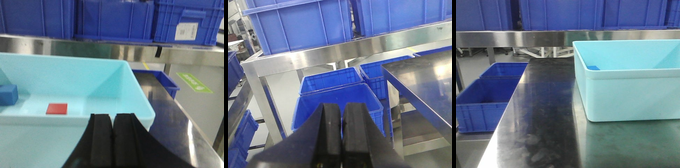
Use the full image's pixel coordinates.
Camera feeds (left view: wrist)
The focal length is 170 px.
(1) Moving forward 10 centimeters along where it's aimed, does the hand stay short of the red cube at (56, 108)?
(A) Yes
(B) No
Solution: A
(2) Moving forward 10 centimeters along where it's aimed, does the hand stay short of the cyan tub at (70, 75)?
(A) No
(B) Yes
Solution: B
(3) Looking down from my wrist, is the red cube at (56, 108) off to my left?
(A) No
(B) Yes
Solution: B
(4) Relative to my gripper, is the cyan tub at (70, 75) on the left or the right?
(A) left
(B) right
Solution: A
